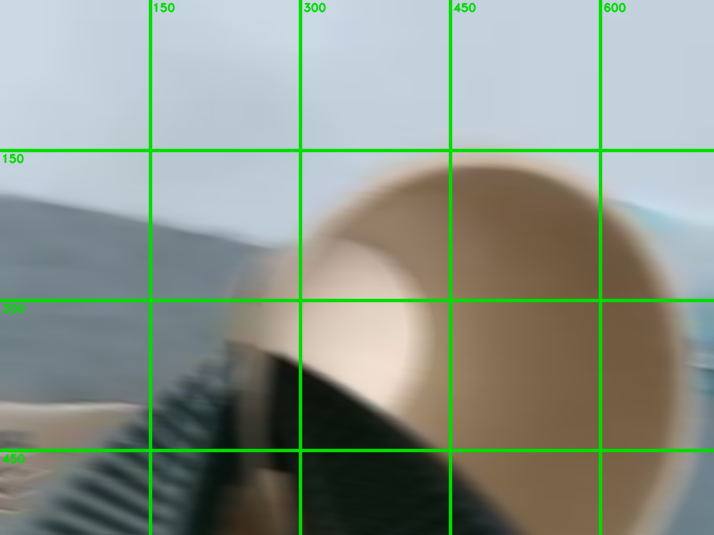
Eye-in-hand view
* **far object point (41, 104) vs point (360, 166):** Point (360, 166)
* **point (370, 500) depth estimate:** 0.095m
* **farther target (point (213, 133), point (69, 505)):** Point (213, 133)
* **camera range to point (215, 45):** 0.492m
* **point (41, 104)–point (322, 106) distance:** 0.189m
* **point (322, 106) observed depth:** 0.547m
